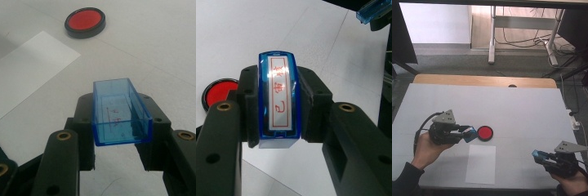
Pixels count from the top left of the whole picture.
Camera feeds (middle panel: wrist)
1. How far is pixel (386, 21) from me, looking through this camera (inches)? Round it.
Maybe 11 inches.
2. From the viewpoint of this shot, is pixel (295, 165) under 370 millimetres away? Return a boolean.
True
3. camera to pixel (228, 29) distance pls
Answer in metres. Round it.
That's 0.33 metres.
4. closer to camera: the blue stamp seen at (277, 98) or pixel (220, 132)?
Looks like pixel (220, 132).
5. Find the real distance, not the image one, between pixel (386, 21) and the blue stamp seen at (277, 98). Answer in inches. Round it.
Around 10 inches.
